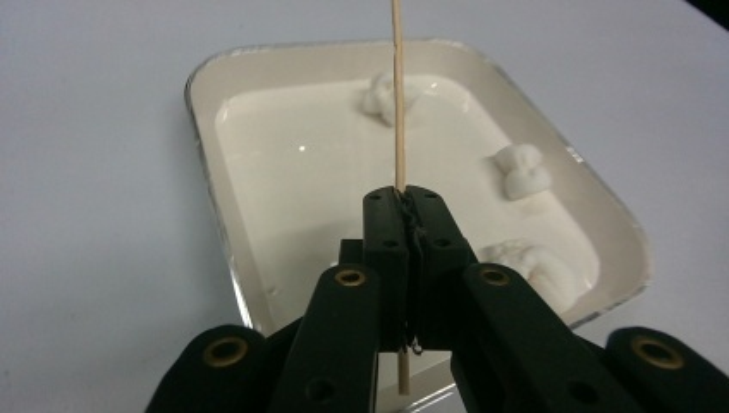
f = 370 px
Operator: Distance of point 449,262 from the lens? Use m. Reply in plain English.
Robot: The camera is separated from point 449,262 by 0.075 m.
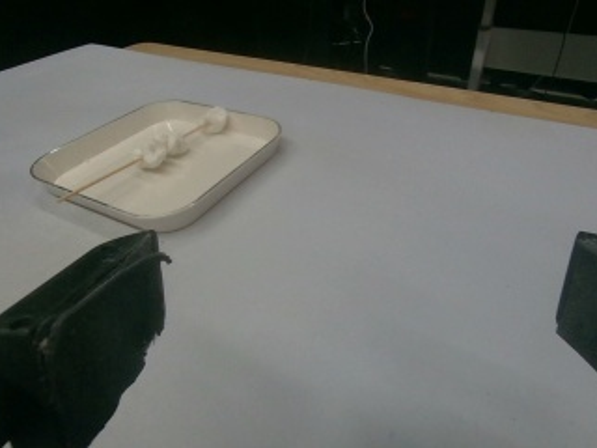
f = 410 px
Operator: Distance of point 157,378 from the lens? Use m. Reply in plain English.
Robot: The camera is separated from point 157,378 by 0.184 m.
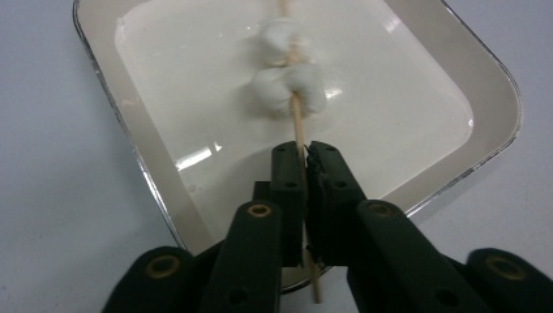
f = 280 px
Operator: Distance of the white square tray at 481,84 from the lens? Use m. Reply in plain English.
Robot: The camera is separated from the white square tray at 481,84 by 0.128 m.
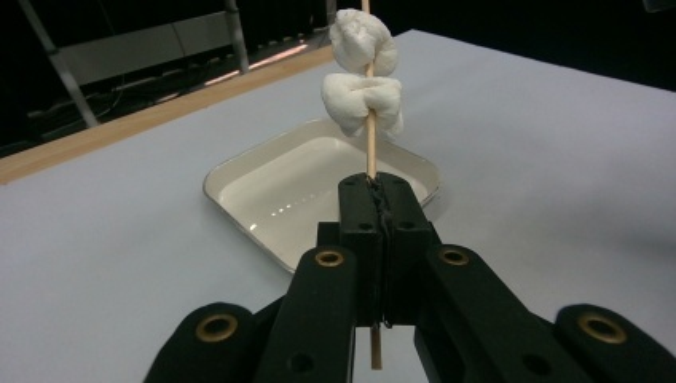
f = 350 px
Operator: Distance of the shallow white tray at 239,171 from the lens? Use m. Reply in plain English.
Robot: The camera is separated from the shallow white tray at 239,171 by 0.303 m.
